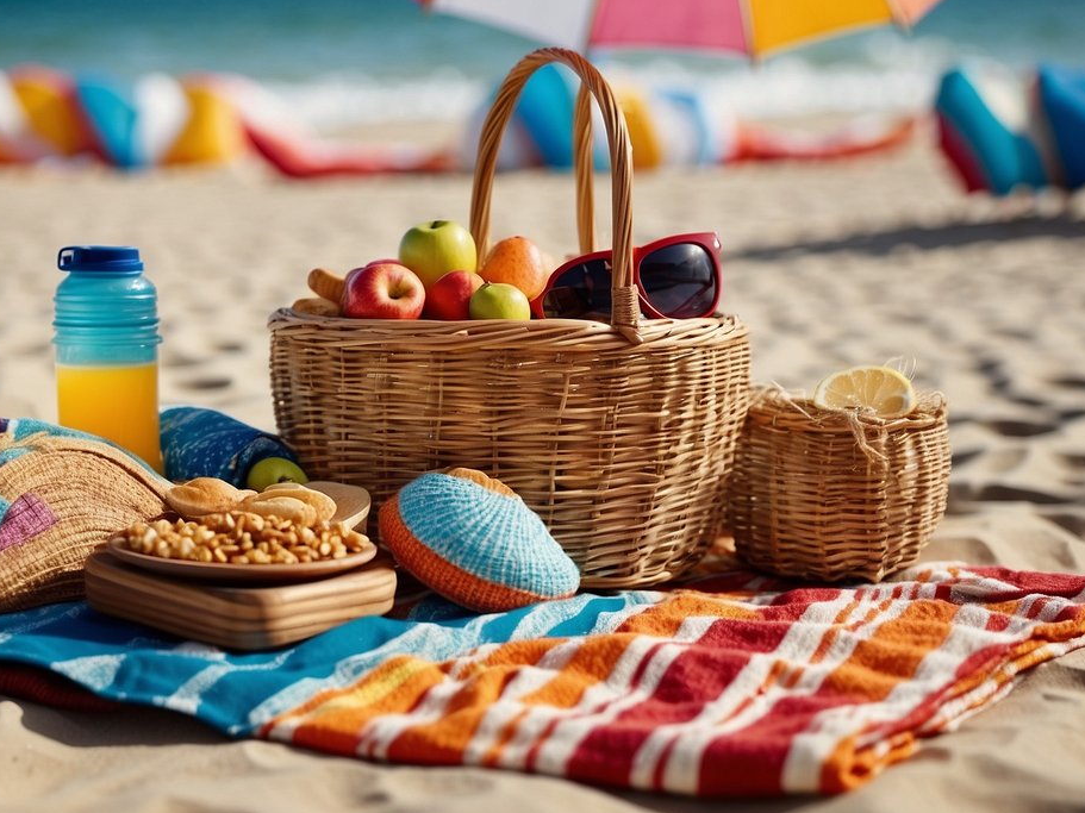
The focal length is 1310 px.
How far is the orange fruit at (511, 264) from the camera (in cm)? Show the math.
Endpoints: (488, 251), (547, 279)
Physical size ≈ 13.4 cm
Size in pixels = √((547 − 488)² + (279 − 251)²) = 65 px
Depth = focal length × physical size ÷ size in pixels = 1310 × 13.4 ÷ 65 = 270.1 cm
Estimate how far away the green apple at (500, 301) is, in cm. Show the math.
Endpoints: (469, 301), (529, 303)
Physical size ≈ 11.4 cm
Size in pixels = √((529 − 469)² + (303 − 301)²) = 60 px
Depth = focal length × physical size ÷ size in pixels = 1310 × 11.4 ÷ 60 = 248.9 cm
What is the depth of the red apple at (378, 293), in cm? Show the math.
Endpoints: (343, 290), (425, 290)
Physical size ≈ 15.9 cm
Size in pixels = 425 − 343 = 82 px
Depth = focal length × physical size ÷ size in pixels = 1310 × 15.9 ÷ 82 = 254.0 cm
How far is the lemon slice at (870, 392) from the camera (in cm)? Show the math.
Endpoints: (815, 389), (915, 404)
Physical size ≈ 20.9 cm
Size in pixels = √((915 − 815)² + (404 − 389)²) = 101 px
Depth = focal length × physical size ÷ size in pixels = 1310 × 20.9 ÷ 101 = 271.1 cm
